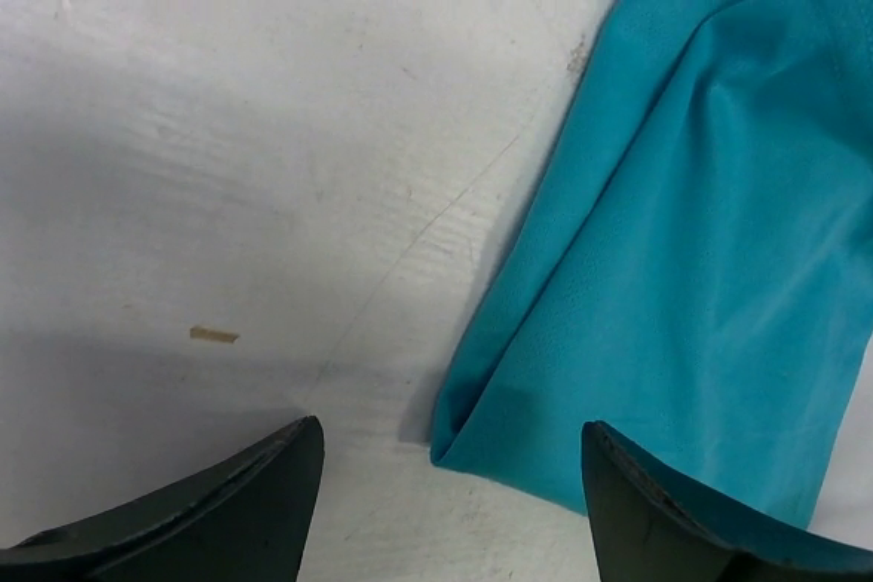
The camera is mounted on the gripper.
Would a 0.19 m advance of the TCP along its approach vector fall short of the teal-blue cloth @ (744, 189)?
no

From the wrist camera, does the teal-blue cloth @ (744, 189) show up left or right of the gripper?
right

